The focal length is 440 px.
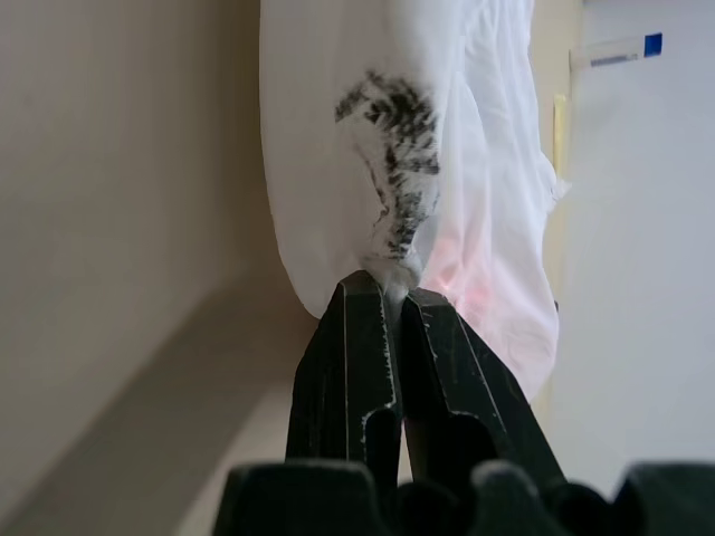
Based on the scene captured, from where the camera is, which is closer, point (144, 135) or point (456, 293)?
point (144, 135)

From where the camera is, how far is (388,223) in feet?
0.242

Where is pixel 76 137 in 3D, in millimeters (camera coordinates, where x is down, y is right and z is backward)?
(-23, -49, -77)

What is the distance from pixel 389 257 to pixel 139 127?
5.7 centimetres

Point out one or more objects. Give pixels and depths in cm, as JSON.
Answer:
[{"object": "cloth", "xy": [391, 134], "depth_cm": 6.6}]

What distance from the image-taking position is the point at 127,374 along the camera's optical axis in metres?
0.085

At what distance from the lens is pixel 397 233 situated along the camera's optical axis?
74 mm

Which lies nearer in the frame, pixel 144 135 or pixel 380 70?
pixel 380 70

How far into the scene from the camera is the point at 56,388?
0.075 metres

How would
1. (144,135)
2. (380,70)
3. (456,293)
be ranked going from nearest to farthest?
(380,70) < (144,135) < (456,293)

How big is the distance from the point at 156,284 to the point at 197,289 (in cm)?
1.1

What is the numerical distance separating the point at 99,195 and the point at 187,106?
0.096 ft

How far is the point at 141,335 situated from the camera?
8.8cm

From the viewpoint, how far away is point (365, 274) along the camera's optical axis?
0.079 metres

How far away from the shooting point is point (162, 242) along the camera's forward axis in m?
0.092

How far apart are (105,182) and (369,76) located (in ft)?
0.173

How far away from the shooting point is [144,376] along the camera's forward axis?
0.289 ft

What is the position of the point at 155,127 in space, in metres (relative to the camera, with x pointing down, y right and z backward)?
(-0.029, -0.041, -0.091)
